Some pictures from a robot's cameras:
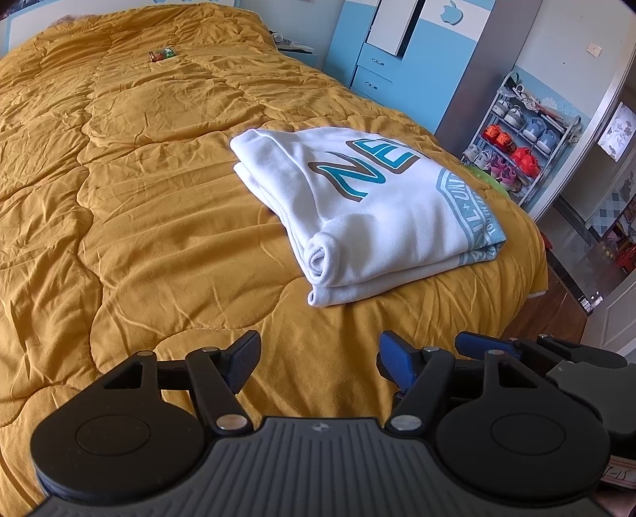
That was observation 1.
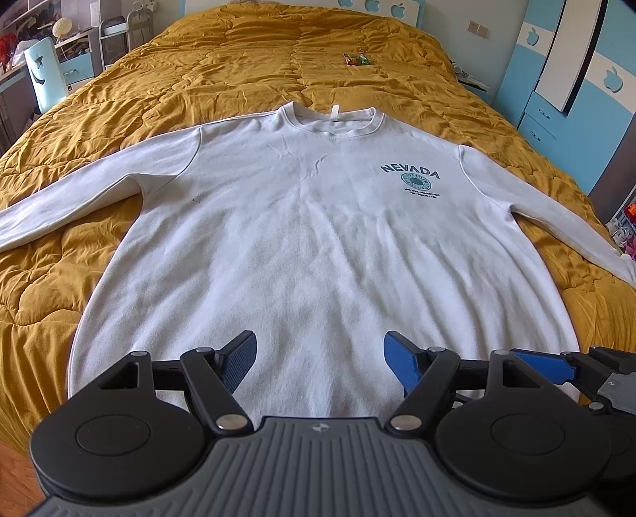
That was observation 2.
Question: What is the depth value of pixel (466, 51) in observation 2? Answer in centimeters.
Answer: Maybe 151.7 centimetres.

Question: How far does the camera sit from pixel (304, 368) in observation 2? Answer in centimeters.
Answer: About 20.3 centimetres.

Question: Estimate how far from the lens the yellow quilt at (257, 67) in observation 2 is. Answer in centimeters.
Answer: I'd say 79.9 centimetres.

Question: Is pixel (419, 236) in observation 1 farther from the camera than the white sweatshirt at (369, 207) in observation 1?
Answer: no

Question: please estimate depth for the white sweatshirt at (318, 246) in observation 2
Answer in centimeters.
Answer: Roughly 29.6 centimetres from the viewpoint.

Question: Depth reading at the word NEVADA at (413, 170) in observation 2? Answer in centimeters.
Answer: It's about 41.7 centimetres away.

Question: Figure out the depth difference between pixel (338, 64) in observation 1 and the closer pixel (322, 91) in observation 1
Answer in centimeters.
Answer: Close to 115.4 centimetres.

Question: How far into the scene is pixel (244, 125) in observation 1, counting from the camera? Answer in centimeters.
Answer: 45.4 centimetres.

